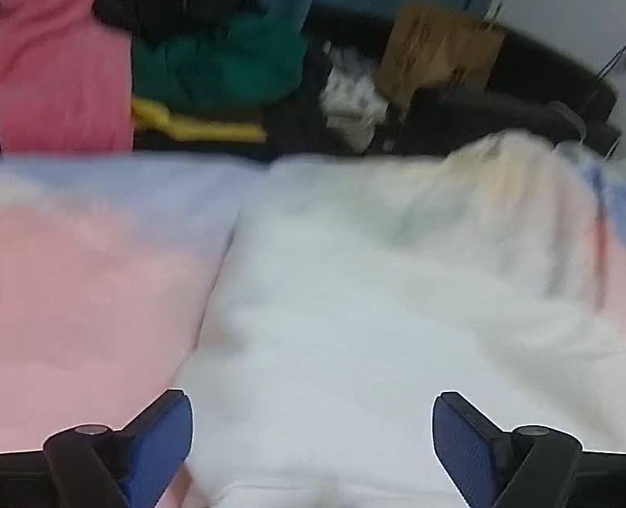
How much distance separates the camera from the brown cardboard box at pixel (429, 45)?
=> around 1538 mm
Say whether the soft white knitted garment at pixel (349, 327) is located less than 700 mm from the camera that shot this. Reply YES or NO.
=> YES
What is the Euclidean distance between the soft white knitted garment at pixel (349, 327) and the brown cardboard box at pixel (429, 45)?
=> around 1378 mm
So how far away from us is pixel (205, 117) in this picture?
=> around 1154 mm
